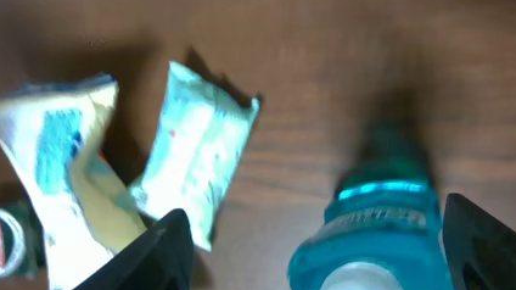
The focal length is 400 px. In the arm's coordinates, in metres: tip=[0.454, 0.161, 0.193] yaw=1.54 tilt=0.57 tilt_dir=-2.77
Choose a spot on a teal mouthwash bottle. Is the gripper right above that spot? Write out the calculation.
Teal mouthwash bottle: pixel (366, 269)
Where the gripper would land: (372, 166)
Error right in the picture ≈ 0.011 m
Error up in the picture ≈ -0.024 m
Picture right, in the arm's axes = (cos(yaw), sin(yaw)) = (cos(1.54), sin(1.54)) = (0.031, 1.000)
Picture up, in the arm's axes = (-sin(yaw), cos(yaw)) = (-1.000, 0.031)
Move = error right · picture right + error up · picture up = 0.011 · (0.031, 1.000) + (-0.024) · (-1.000, 0.031) = (0.024, 0.010) m
New position = tip + move = (0.454, 0.161) + (0.024, 0.010) = (0.478, 0.171) m
Distance to move = √(0.024² + 0.010²) = 0.026 m
Lined up (within 0.02 m)? 0.026 ≥ 0.02, so no
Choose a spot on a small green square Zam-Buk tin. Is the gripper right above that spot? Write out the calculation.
Small green square Zam-Buk tin: pixel (5, 233)
Where the gripper would land: (372, 166)
Error right in the picture ≈ -0.310 m
Error up in the picture ≈ -0.065 m
Picture right, in the arm's axes = (cos(yaw), sin(yaw)) = (cos(1.54), sin(1.54)) = (0.031, 1.000)
Picture up, in the arm's axes = (-sin(yaw), cos(yaw)) = (-1.000, 0.031)
Move = error right · picture right + error up · picture up = -0.310 · (0.031, 1.000) + (-0.065) · (-1.000, 0.031) = (0.055, -0.312) m
New position = tip + move = (0.454, 0.161) + (0.055, -0.312) = (0.509, -0.151) m
Distance to move = √(0.055² + (-0.312)²) = 0.317 m
Lined up (within 0.02 m)? 0.317 ≥ 0.02, so no
